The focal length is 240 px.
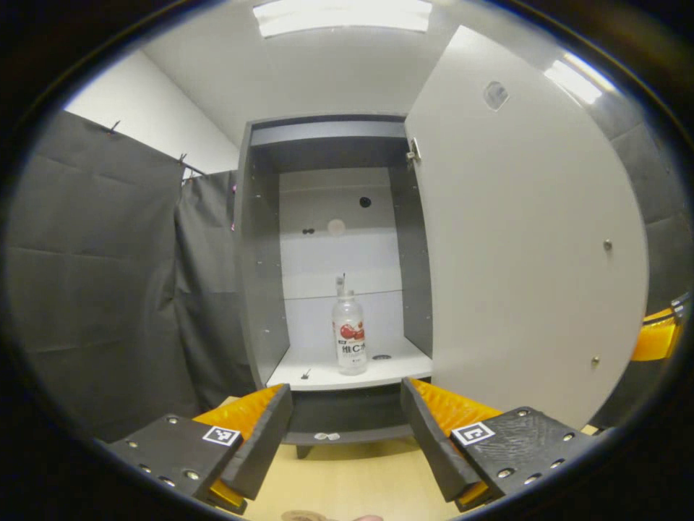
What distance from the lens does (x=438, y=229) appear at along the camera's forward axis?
421 millimetres

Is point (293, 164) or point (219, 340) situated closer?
point (293, 164)

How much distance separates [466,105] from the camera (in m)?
0.243

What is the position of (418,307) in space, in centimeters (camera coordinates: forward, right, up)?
(61.4, 20.0, -15.0)

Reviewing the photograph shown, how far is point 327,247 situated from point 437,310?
447mm

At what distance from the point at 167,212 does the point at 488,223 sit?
137.7 cm

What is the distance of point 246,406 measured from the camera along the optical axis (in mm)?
100

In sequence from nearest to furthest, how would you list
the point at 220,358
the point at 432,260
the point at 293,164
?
the point at 432,260, the point at 293,164, the point at 220,358

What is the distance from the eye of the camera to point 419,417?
94mm

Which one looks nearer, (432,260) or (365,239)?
(432,260)

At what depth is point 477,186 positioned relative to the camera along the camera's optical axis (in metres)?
0.284

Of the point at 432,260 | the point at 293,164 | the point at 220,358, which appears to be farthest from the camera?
the point at 220,358

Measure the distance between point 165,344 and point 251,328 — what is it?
0.827 metres

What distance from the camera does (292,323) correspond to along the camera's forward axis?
2.452 ft

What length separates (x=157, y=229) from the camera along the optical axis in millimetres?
881

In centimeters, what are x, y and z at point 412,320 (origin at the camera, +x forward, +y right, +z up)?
(67.2, 20.2, -20.9)

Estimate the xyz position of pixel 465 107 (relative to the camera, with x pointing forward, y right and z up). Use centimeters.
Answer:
(24.8, 18.5, 27.1)

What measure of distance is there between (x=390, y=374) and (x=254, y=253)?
0.465 m

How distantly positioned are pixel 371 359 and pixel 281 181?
0.739 m

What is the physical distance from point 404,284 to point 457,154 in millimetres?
515

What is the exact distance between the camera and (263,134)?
0.476m

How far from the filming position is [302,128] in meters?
0.483

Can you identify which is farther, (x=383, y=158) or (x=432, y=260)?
(x=383, y=158)
